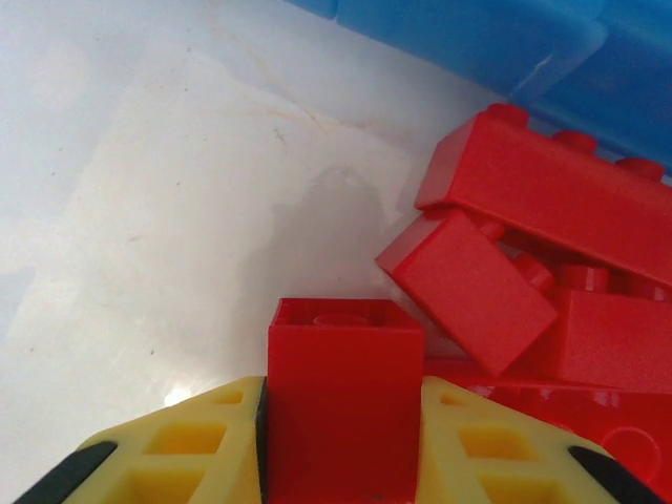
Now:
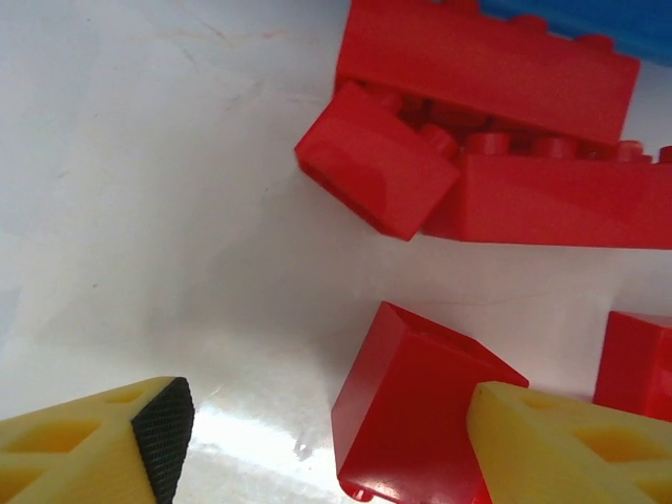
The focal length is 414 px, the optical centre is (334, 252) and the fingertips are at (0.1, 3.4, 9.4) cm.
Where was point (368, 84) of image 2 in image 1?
[475, 213]
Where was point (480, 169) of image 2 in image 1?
[581, 310]
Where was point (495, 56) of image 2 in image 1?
[606, 199]
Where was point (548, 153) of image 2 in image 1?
[649, 297]
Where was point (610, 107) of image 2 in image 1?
out of view
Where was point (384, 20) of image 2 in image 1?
[502, 153]
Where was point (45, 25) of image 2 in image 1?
[146, 92]
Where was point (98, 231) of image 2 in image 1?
[166, 296]
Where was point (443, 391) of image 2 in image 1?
out of view
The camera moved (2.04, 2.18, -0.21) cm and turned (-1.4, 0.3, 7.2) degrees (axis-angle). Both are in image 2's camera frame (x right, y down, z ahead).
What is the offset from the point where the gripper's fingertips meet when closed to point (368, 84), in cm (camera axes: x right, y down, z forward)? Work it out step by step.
In image 1: (475, 213)
Lens distortion: small
Without the rotation = (475, 213) rotated by (1.4, -0.3, -7.2) degrees = (466, 186)
Disparity in y = 186 − 84 = 102 px
Pixels from centre = 186 − 252 = -66 px
Depth = (focal length × move down − pixels from centre × move ahead) ÷ disparity = (414 × 2.18 − (-66) × (-0.21)) ÷ 102 = (902.52 − 13.86) ÷ 102 = 888.66 ÷ 102 = 8.7 cm
Right of the camera = (x − centre x) × depth ÷ focal length = (368 − 334) × 8.7 ÷ 414 = 0.7 cm
Down from the camera = (y − centre y) × depth ÷ focal length = (84 − 252) × 8.7 ÷ 414 = -3.5 cm
From the fingertips = (right, down, depth) − fingertips = (0.7, -3.5, 8.7) − (0.1, 3.4, 9.4) = (0.6, -6.9, -0.7) cm
Between the fingers? no
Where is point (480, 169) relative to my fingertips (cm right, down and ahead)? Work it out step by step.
In image 1: (581, 310)
Lens distortion: small
Without the rotation = (581, 310) rotated by (1.4, -0.3, -7.2) degrees = (582, 269)
Disparity in x = 582 − 480 = 102 px
Pixels from centre = 582 − 334 = 248 px
Depth = (focal length × move right − pixels from centre × move ahead) ÷ disparity = (414 × 2.04 − 248 × (-0.21)) ÷ 102 = (844.56 − (-52.08)) ÷ 102 = 896.64 ÷ 102 = 8.8 cm
Right of the camera = (x − centre x) × depth ÷ focal length = (480 − 334) × 8.8 ÷ 414 = 3.1 cm
Down from the camera = (y − centre y) × depth ÷ focal length = (169 − 252) × 8.8 ÷ 414 = -1.8 cm
From the fingertips = (right, down, depth) − fingertips = (3.1, -1.8, 8.8) − (0.1, 3.4, 9.4) = (3.0, -5.2, -0.6) cm
Between the fingers? no
